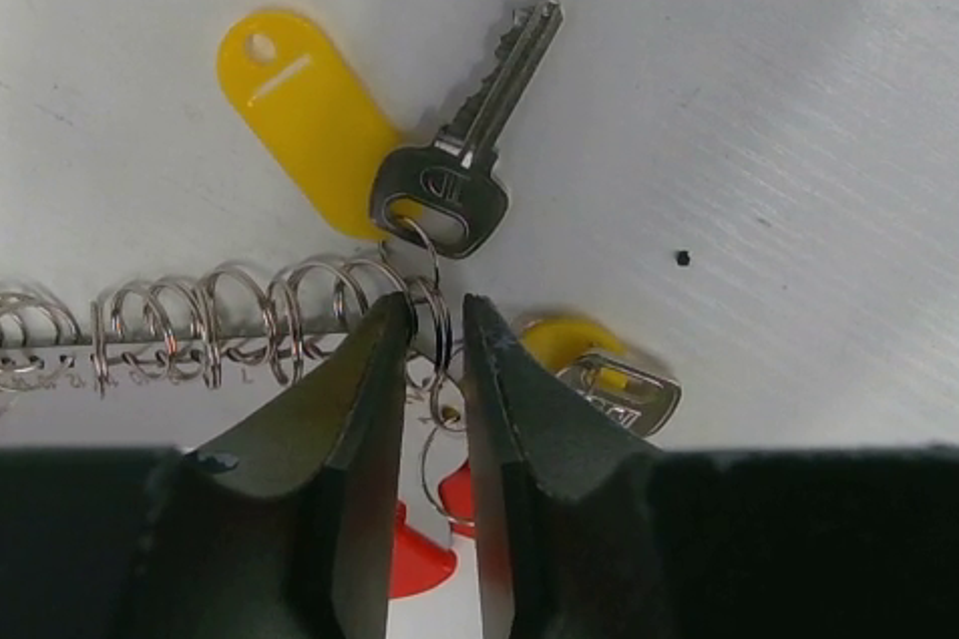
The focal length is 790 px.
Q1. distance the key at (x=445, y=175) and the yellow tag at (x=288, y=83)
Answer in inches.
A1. The distance is about 1.2in.

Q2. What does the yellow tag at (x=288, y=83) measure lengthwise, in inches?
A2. Best guess, 1.4in.

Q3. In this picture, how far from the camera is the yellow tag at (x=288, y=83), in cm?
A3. The yellow tag at (x=288, y=83) sits about 13.6cm away.

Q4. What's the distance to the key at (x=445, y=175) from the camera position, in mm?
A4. Around 134mm.

